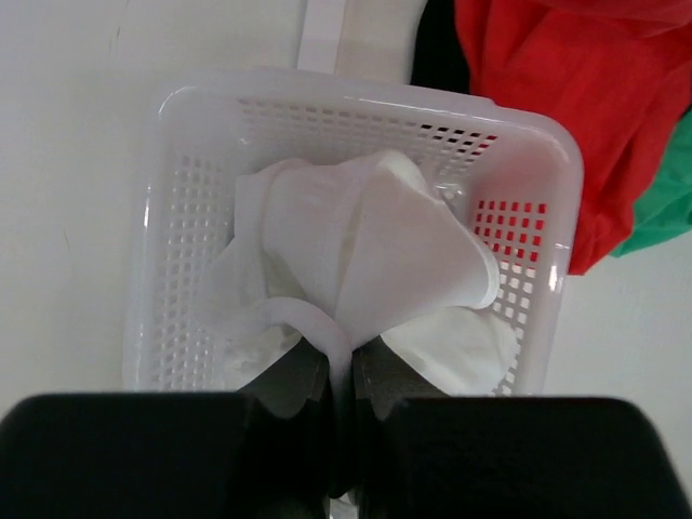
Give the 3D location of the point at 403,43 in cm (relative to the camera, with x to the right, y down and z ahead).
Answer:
(4.4, -17.8, 33.8)

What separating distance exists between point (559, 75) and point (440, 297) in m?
0.22

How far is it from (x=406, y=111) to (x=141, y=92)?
0.23 metres

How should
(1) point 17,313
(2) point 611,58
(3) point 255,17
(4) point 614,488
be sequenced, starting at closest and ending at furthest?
(4) point 614,488, (2) point 611,58, (3) point 255,17, (1) point 17,313

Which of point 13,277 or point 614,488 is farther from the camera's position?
point 13,277

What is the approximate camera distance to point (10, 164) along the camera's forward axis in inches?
13.75

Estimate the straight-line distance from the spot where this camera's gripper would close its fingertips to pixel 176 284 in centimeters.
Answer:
18.4

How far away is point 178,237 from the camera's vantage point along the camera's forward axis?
0.937 feet

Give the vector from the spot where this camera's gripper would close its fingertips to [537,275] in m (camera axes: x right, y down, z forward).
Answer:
(0.123, -0.011, 0.122)

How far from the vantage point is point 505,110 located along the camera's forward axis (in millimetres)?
249

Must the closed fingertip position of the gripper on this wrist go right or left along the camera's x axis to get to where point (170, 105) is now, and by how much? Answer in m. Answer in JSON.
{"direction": "left", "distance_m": 0.103}

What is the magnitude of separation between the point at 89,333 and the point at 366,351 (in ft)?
1.16

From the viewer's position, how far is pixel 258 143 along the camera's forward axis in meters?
0.32

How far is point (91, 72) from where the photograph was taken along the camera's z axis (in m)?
0.34

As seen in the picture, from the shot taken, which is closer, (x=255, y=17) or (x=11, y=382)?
(x=255, y=17)

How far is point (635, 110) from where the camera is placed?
0.883 ft

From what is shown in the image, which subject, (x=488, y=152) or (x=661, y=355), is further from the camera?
(x=661, y=355)

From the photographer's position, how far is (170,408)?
0.03 metres

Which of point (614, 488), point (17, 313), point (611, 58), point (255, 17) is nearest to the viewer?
point (614, 488)

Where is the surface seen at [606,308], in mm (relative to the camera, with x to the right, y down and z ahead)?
(230, 38, 376)

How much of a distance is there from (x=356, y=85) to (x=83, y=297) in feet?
0.96

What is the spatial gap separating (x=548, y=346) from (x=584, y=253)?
0.11 m

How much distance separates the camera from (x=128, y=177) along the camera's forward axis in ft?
1.15

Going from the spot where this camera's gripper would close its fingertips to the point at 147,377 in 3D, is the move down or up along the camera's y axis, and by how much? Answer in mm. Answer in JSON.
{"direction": "down", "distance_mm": 56}

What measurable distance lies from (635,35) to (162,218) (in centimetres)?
30.2

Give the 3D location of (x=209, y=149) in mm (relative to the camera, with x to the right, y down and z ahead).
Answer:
(-97, -81, 294)

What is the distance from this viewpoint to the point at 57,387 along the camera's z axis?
1.228 feet
